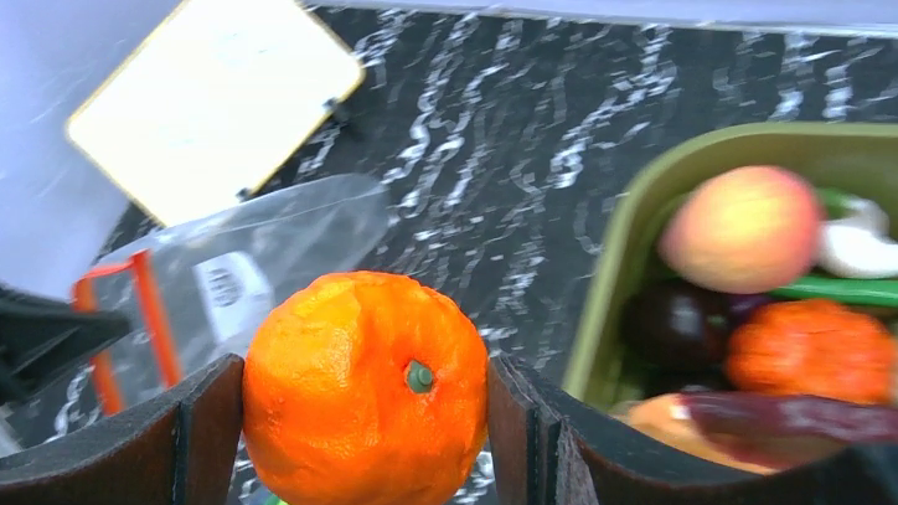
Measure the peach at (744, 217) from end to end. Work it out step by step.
Real size ≈ 7.0 cm
Endpoints: (726, 291), (758, 165)
Size in the image = sqrt((758 - 726)^2 + (291 - 165)^2) = 130 px
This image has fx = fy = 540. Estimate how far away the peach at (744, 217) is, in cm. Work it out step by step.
Distance from the camera = focal length * real size / size in the image = 540 * 7.0 / 130 = 29.1 cm
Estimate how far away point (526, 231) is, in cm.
50.8
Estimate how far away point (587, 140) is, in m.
0.518
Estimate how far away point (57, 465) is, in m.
0.071
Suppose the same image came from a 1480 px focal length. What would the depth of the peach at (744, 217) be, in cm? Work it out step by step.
Distance from the camera = focal length * real size / size in the image = 1480 * 7.0 / 130 = 79.7 cm
